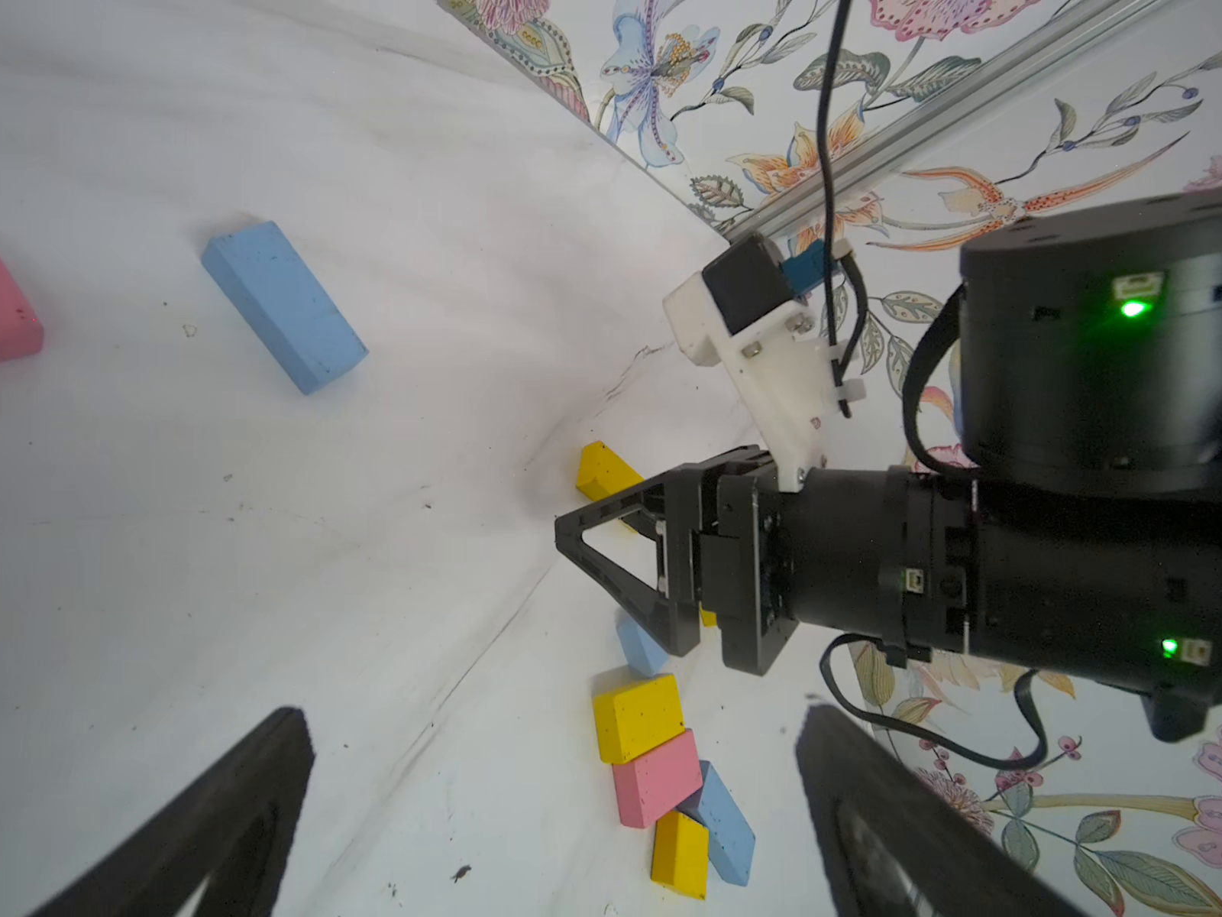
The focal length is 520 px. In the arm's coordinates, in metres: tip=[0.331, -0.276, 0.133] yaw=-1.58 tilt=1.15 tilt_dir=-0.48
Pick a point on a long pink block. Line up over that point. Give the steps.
Long pink block: pixel (658, 778)
Going straight down, the gripper lands at: (296, 738)
Error right in the picture: about 0.183 m
Error up in the picture: about -0.018 m
Picture right, in the arm's axes = (cos(yaw), sin(yaw)) = (cos(-1.58), sin(-1.58)) = (-0.009, -1.000)
Picture up, in the arm's axes = (-sin(yaw), cos(yaw)) = (1.000, -0.009)
Move = error right * picture right + error up * picture up = 0.183 * (-0.009, -1.000) + (-0.018) * (1.000, -0.009) = (-0.020, -0.183) m
Goal = tip + move = (0.331, -0.276) + (-0.020, -0.183) = (0.311, -0.459) m
Length of the move = sqrt((-0.020)^2 + (-0.183)^2) = 0.184 m
Lined up before the move (within 0.02 m)? 0.184 >= 0.02, so no
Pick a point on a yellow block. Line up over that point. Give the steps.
Yellow block: pixel (638, 714)
Going straight down, the gripper lands at: (296, 738)
Error right in the picture: about 0.168 m
Error up in the picture: about 0.010 m
Picture right, in the arm's axes = (cos(yaw), sin(yaw)) = (cos(-1.58), sin(-1.58)) = (-0.009, -1.000)
Picture up, in the arm's axes = (-sin(yaw), cos(yaw)) = (1.000, -0.009)
Move = error right * picture right + error up * picture up = 0.168 * (-0.009, -1.000) + 0.010 * (1.000, -0.009) = (0.008, -0.168) m
Goal = tip + move = (0.331, -0.276) + (0.008, -0.168) = (0.339, -0.444) m
Length of the move = sqrt(0.008^2 + (-0.168)^2) = 0.168 m
Lined up before the move (within 0.02 m)? 0.168 >= 0.02, so no
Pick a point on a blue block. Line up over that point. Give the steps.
Blue block: pixel (271, 288)
Going straight down, the gripper lands at: (296, 738)
Error right in the picture: about -0.048 m
Error up in the picture: about 0.143 m
Picture right, in the arm's axes = (cos(yaw), sin(yaw)) = (cos(-1.58), sin(-1.58)) = (-0.009, -1.000)
Picture up, in the arm's axes = (-sin(yaw), cos(yaw)) = (1.000, -0.009)
Move = error right * picture right + error up * picture up = -0.048 * (-0.009, -1.000) + 0.143 * (1.000, -0.009) = (0.143, 0.047) m
Goal = tip + move = (0.331, -0.276) + (0.143, 0.047) = (0.474, -0.229) m
Length of the move = sqrt(0.143^2 + 0.047^2) = 0.151 m
Lined up before the move (within 0.02 m)? 0.151 >= 0.02, so no
